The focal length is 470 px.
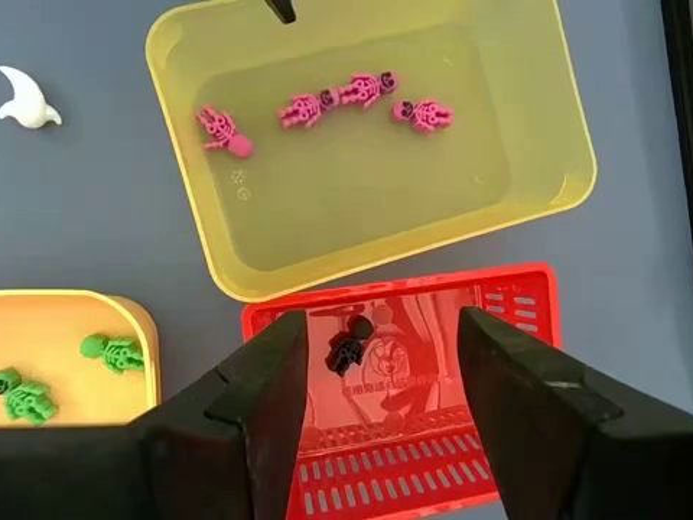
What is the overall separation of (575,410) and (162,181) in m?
0.238

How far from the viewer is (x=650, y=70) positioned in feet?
0.986

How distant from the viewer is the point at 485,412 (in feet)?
0.300

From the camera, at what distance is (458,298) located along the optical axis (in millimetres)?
282

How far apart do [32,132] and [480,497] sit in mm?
294

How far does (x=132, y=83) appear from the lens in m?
0.249

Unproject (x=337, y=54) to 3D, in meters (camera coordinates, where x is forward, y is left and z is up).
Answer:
(0.265, 0.005, 0.116)

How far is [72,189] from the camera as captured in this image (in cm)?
24.5

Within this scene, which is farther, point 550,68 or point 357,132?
point 357,132

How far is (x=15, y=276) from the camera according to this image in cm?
24.2

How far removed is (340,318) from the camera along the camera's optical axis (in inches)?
10.66

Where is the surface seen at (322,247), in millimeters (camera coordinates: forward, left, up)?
(267, 14, 7)

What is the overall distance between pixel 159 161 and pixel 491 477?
0.793ft

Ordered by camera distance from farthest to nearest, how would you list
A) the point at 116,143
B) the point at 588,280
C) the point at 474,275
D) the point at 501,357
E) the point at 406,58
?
the point at 588,280 > the point at 406,58 > the point at 116,143 > the point at 474,275 > the point at 501,357

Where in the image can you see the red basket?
[511, 312]

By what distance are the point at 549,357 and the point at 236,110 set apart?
224 millimetres

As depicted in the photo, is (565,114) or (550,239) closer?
(565,114)

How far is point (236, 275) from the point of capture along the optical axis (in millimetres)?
231
